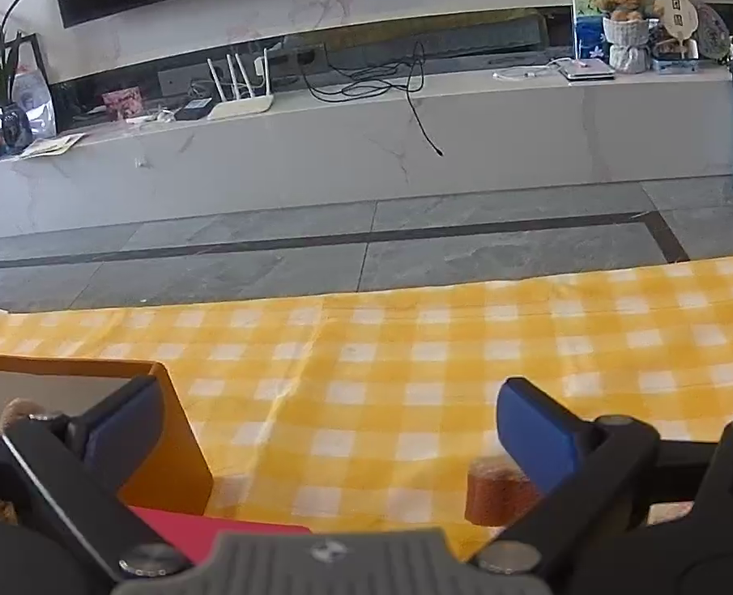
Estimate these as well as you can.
what depth is pixel (585, 401) at Approximately 0.43 meters.
How far is pixel (728, 118) away from pixel (327, 291)? Approximately 1.24 meters.
Give me the range from the camera to pixel (327, 291). Approximately 1.40 meters.
How far away does pixel (191, 148) sit from the point where this was shot? Approximately 1.73 meters.
What distance separates pixel (171, 167) from the camera? Approximately 1.77 meters.
